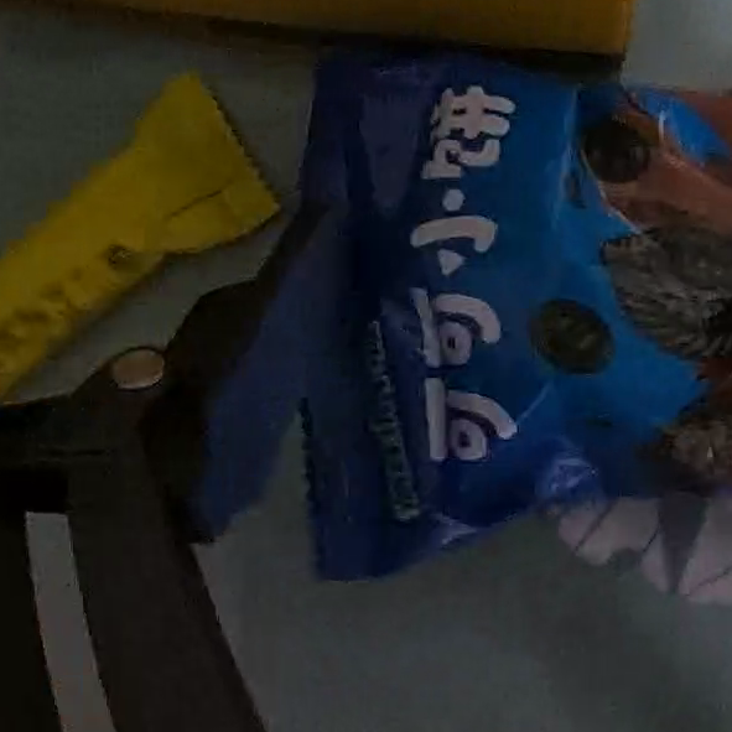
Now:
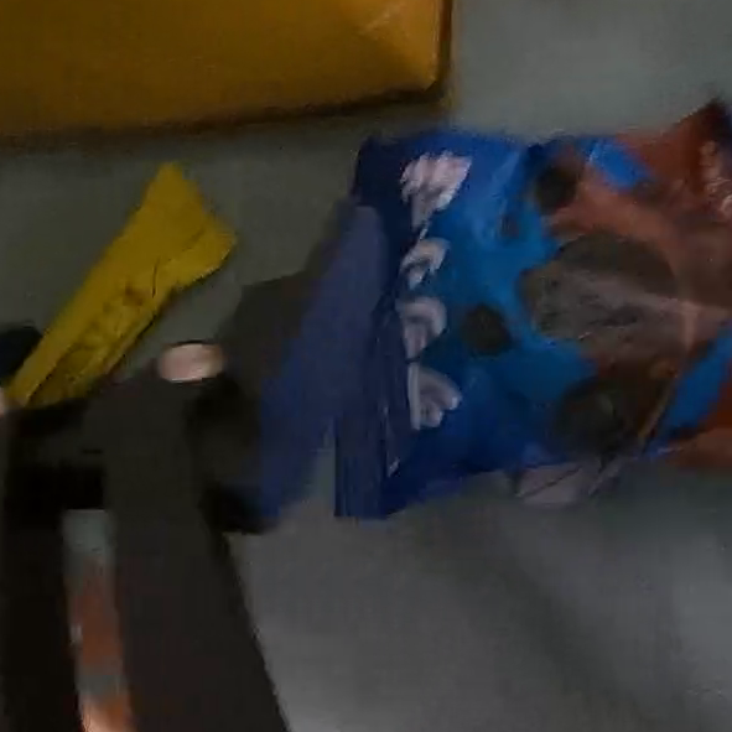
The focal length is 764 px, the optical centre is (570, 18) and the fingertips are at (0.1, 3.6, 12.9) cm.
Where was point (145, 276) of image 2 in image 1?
[137, 233]
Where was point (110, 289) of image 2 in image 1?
[84, 244]
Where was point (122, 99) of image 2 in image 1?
out of view
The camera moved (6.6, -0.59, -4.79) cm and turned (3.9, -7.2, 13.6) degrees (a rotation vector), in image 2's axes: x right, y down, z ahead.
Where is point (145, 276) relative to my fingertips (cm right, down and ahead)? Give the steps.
Same point in image 1: (137, 233)
Lens distortion: too large to triangulate
Depth ≈ 18.3 cm
Right of the camera ≈ -12.1 cm
Down from the camera ≈ 7.3 cm
Offset = (right, down, depth) − fingertips = (-12.1, 7.3, 18.3) − (0.1, 3.6, 12.9) = (-12.2, 3.7, 5.4) cm
If I closed now, would that point be between the fingertips? no
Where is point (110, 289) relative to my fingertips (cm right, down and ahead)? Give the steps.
Same point in image 1: (84, 244)
Lens distortion: too large to triangulate
Depth ≈ 18.1 cm
Right of the camera ≈ -13.3 cm
Down from the camera ≈ 7.8 cm
Offset = (right, down, depth) − fingertips = (-13.3, 7.8, 18.1) − (0.1, 3.6, 12.9) = (-13.4, 4.2, 5.2) cm
If I closed now, would that point be between the fingertips? no
